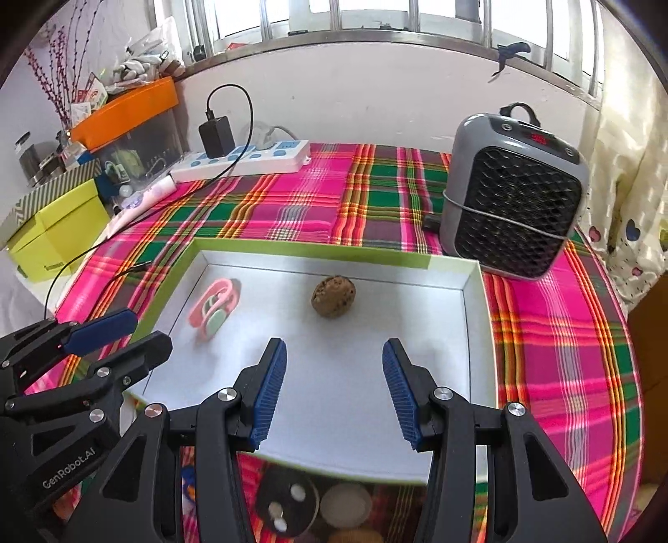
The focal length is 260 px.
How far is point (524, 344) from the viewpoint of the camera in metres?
0.155

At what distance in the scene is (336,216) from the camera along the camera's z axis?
26.5cm

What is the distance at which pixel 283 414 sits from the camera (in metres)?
0.145

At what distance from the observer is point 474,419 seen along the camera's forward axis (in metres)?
0.062

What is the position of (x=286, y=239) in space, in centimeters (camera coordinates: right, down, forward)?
(-4.6, -4.1, 25.1)

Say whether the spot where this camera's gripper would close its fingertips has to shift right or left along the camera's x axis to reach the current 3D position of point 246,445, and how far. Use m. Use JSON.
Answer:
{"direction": "left", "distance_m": 0.027}

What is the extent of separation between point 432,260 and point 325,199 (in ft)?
0.538

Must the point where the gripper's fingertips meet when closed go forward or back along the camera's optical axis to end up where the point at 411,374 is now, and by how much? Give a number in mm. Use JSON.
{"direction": "back", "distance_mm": 44}

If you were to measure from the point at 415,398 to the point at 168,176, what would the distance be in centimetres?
45.9

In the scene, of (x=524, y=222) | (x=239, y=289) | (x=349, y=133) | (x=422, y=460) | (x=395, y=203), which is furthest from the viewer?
(x=349, y=133)

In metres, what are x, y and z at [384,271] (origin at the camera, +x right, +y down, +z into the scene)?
(0.040, -0.007, 0.193)

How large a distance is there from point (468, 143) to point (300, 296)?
0.560 ft

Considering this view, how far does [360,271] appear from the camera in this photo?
0.200 meters

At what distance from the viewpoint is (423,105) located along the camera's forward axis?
37.3 cm

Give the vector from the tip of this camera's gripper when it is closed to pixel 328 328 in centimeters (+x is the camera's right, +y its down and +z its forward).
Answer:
(-0.3, -0.2, 5.3)

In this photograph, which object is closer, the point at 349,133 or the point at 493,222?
the point at 493,222

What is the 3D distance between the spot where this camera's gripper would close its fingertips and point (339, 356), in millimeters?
42

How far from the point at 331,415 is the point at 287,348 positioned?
0.184 ft

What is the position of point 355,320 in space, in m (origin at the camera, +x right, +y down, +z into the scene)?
(0.017, 0.029, 0.184)

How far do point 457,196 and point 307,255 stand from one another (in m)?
0.124

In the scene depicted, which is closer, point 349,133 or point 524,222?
point 524,222

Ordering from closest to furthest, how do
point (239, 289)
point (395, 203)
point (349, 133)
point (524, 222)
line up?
point (524, 222), point (239, 289), point (395, 203), point (349, 133)

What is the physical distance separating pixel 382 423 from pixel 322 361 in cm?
5.8

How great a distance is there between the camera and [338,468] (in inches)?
4.76

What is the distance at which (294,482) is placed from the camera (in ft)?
0.334

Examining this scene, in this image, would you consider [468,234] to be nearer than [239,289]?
Yes

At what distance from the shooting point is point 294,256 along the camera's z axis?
0.203 m
